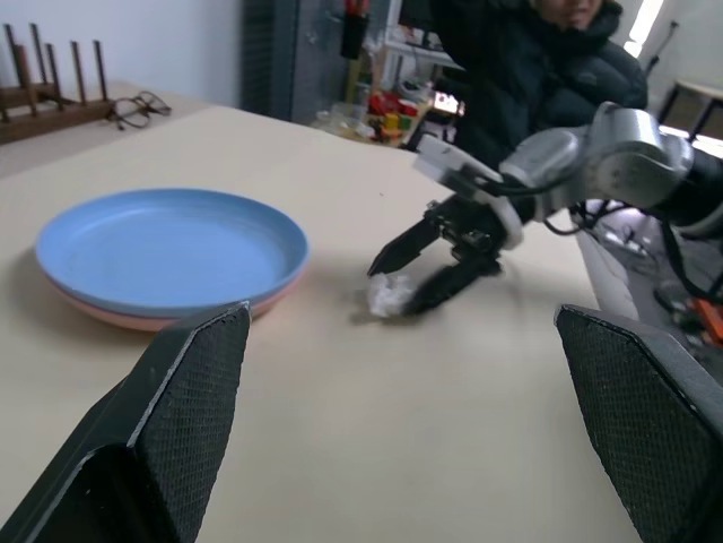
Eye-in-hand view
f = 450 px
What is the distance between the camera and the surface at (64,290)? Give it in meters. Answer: 0.271 m
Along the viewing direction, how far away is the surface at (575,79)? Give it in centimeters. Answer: 96.8 cm
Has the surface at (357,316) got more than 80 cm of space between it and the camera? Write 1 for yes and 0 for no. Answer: 0
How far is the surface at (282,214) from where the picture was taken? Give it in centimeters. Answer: 40.6 cm
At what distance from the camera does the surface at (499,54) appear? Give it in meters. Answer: 0.951 m
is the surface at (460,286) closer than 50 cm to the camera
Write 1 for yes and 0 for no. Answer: 1
